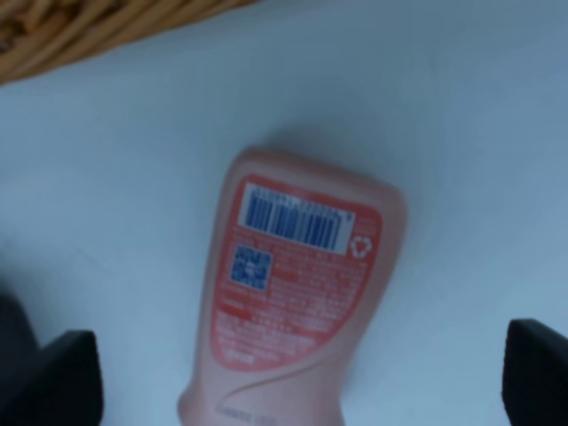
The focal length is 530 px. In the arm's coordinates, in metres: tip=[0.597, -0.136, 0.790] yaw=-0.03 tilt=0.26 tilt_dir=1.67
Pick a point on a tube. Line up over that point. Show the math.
Tube: at (298, 283)
Where the gripper would land: (301, 305)
Gap right in the image ~ -0.001 m
Gap up in the image ~ 0.007 m
Image right, in the arm's axes = (cos(yaw), sin(yaw)) = (cos(-0.03), sin(-0.03)) = (1.000, -0.030)
Image up, in the arm's axes = (-sin(yaw), cos(yaw)) = (0.030, 1.000)
Move = gap right * image right + gap up * image up = -0.001 * (1.000, -0.030) + 0.007 * (0.030, 1.000) = (-0.001, 0.007) m
Goal = tip + move = (0.597, -0.136) + (-0.001, 0.007) = (0.596, -0.129) m
Length of the move = sqrt((-0.001)**2 + 0.007**2) = 0.007 m
Already lined up (within 0.02 m)? 0.007 < 0.02, so yes
